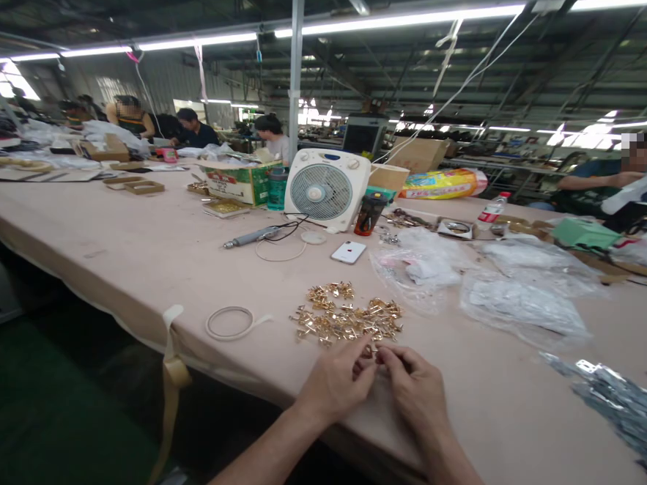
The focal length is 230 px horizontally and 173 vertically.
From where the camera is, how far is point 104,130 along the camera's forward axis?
1.506 metres

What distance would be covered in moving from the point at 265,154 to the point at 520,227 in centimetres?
116.0

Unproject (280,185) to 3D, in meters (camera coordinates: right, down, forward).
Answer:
(-0.195, -0.338, 0.994)

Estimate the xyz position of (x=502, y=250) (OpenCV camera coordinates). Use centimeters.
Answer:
(62.3, 3.4, 84.9)

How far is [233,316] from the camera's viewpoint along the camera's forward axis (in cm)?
46.0

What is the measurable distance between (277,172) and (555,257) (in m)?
1.090

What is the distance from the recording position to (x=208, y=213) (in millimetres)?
911

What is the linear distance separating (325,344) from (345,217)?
0.561 metres

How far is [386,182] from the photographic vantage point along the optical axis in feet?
4.208

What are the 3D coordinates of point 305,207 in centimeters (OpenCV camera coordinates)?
(-7.5, -18.7, 90.9)

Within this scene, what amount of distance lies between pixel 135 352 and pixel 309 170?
1314mm

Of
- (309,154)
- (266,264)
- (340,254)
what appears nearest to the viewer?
(266,264)

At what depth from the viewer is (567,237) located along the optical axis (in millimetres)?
964

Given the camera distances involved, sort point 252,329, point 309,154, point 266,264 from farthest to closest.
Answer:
1. point 309,154
2. point 266,264
3. point 252,329

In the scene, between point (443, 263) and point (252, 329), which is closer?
point (252, 329)

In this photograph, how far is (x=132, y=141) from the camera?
1644 millimetres

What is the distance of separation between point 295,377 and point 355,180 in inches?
27.52

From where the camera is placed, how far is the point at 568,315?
1.839 ft

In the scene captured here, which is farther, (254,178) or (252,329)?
(254,178)

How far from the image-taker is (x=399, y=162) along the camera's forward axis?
207.5cm

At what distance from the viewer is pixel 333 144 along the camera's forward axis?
5.705 m

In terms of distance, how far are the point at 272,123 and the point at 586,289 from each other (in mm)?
2352
